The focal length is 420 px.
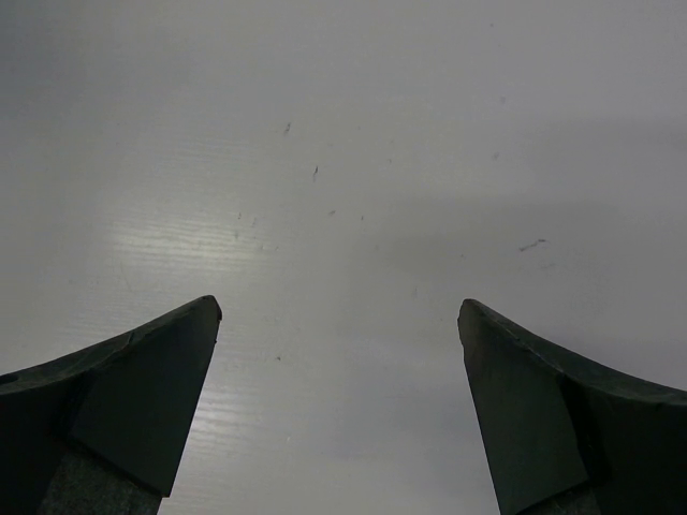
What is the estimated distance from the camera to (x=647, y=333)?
266mm

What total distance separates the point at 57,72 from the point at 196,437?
26.4 cm

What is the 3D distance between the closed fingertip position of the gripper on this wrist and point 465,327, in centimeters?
4.4

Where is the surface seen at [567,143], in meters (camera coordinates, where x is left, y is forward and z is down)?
(-0.144, 0.280, -0.075)

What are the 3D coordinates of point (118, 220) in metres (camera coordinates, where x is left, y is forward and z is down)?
(0.154, 0.277, -0.023)

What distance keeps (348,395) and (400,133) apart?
173 millimetres

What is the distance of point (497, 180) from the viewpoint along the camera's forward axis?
0.911 feet

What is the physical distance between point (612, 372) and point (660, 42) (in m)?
0.309

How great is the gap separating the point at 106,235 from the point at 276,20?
0.186 m

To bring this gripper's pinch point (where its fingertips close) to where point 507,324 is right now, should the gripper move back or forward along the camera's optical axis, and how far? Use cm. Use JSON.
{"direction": "back", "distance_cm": 3.2}

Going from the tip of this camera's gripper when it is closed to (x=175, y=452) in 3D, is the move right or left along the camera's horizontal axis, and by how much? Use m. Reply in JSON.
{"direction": "left", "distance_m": 0.044}

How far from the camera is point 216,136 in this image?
0.926 feet

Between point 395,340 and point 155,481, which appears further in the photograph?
point 395,340

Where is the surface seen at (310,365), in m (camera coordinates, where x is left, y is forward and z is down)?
(0.026, 0.266, 0.069)

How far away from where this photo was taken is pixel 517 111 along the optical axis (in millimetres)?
283

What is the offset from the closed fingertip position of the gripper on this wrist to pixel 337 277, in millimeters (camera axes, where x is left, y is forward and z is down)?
(4, 123, -4)

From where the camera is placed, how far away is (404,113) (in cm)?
28.3

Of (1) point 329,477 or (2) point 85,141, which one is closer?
(1) point 329,477

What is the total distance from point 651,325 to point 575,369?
23.4 cm

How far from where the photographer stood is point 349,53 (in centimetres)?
28.8

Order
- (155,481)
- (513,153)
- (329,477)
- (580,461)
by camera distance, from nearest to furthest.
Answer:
(580,461)
(155,481)
(329,477)
(513,153)

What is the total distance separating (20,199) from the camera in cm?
27.9

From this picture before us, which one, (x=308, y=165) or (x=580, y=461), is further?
(x=308, y=165)

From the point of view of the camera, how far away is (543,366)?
0.283 ft

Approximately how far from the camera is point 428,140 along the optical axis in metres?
0.281

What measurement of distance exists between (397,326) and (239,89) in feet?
0.626

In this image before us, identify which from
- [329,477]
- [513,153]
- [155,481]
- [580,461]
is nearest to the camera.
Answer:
[580,461]
